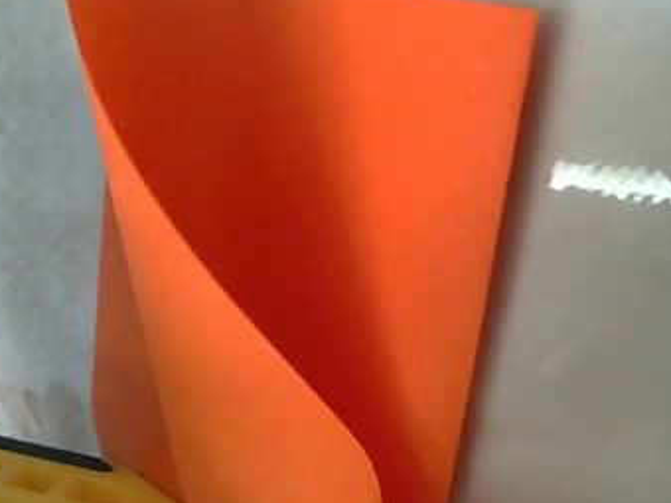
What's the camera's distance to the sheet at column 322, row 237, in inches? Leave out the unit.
3.9

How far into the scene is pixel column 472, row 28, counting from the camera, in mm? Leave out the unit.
83

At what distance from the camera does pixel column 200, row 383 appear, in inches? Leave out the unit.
4.0

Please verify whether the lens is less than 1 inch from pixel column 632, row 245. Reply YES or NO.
NO

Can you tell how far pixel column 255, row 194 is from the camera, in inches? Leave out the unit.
4.1

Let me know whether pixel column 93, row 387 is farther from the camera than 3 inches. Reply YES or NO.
YES

